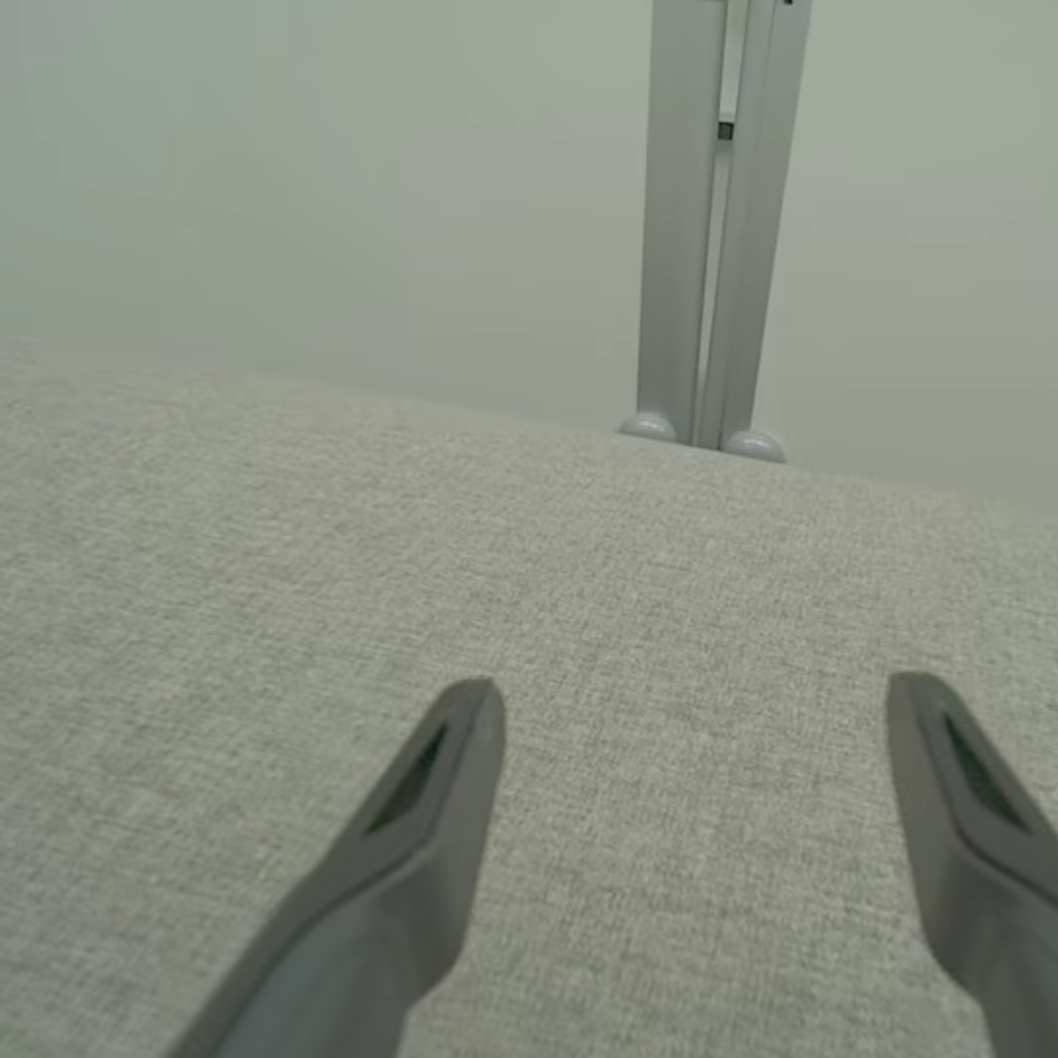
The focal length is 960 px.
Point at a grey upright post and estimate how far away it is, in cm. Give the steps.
Location: (719, 187)
Opposite edges: (644, 185), (784, 196)
Apparent size = √((784 - 644)² + (196 - 185)²) = 140 px
Physical size ≈ 7.7 cm
Depth = focal length × physical size / apparent size = 960 × 7.7 / 140 = 52.8 cm
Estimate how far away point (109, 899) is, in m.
0.142
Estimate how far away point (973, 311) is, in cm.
52.3
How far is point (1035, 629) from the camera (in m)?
0.223
